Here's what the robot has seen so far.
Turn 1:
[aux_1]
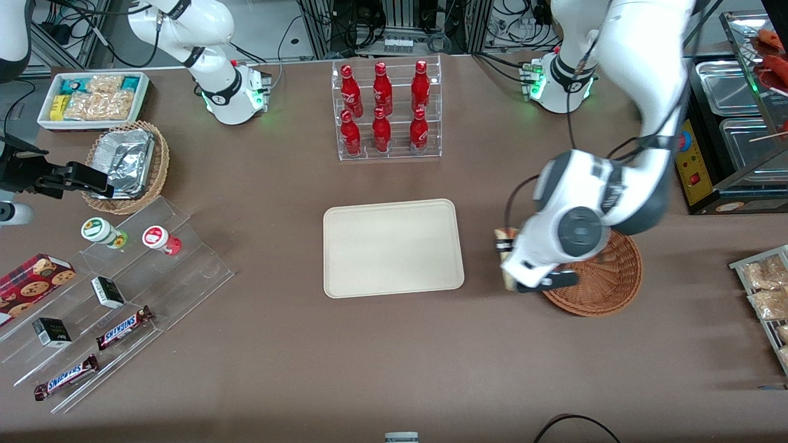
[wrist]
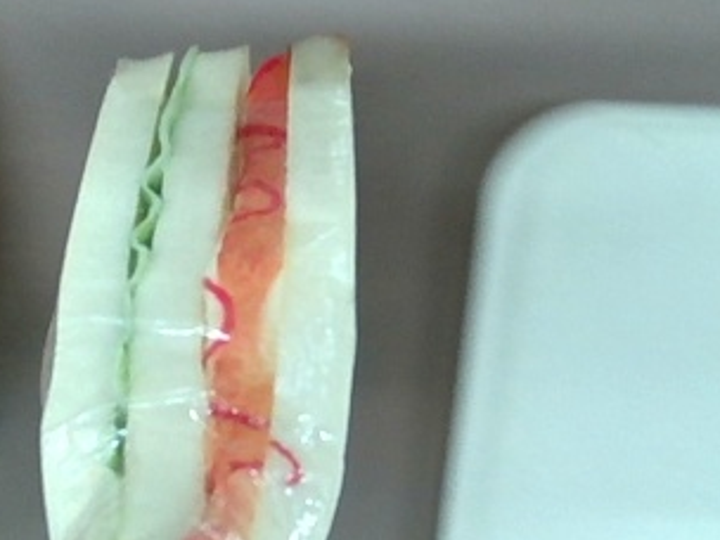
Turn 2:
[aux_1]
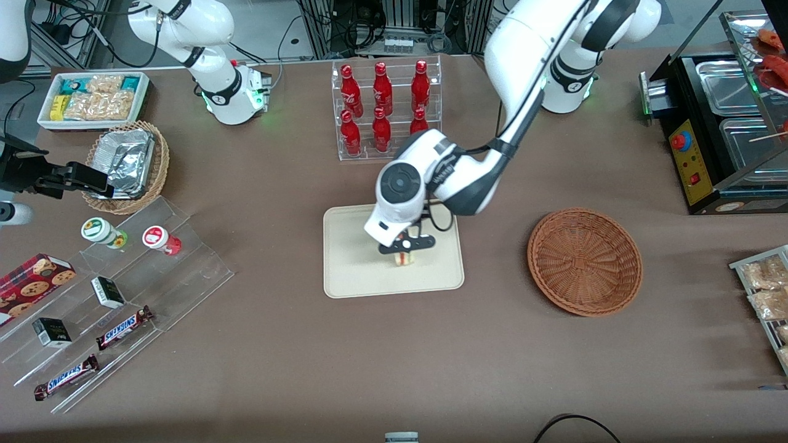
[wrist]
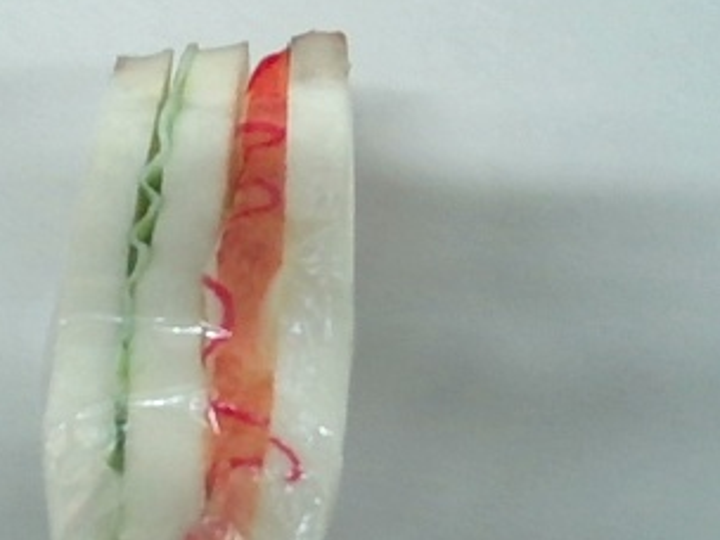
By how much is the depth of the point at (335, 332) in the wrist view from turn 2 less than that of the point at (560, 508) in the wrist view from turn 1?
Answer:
21.9 cm
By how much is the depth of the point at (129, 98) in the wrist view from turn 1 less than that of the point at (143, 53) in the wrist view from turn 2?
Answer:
6.5 cm
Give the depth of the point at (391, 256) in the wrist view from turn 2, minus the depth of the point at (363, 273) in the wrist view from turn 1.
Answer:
-6.5 cm
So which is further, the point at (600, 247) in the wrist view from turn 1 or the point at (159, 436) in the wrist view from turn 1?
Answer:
The point at (600, 247) in the wrist view from turn 1
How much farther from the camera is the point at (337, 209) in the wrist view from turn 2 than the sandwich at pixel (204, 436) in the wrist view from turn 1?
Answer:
2.7 cm
